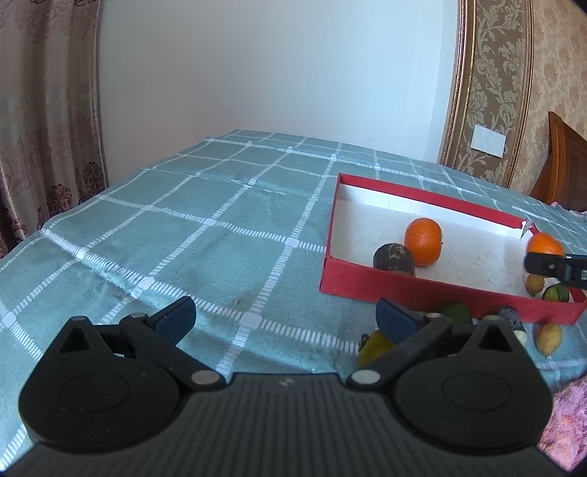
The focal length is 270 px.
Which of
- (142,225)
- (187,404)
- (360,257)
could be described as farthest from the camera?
(142,225)

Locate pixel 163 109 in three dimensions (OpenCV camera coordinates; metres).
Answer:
(-0.413, -0.416, 0.790)

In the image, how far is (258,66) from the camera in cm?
73.8

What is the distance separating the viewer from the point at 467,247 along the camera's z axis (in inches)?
10.89

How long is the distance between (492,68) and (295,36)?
0.690m

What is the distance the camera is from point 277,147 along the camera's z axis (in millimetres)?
548

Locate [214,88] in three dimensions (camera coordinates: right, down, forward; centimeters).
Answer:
(-22.9, -46.0, 76.9)

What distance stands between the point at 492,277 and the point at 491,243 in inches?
3.32

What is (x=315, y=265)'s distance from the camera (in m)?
0.235

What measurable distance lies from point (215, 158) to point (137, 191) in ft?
0.562

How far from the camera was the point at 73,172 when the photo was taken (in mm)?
711

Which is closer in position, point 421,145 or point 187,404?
point 187,404

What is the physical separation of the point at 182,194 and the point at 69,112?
76.4cm

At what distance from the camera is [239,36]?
68.4 centimetres

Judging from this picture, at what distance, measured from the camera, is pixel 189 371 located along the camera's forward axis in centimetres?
6.3

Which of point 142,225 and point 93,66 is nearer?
point 142,225

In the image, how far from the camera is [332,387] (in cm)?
5.7
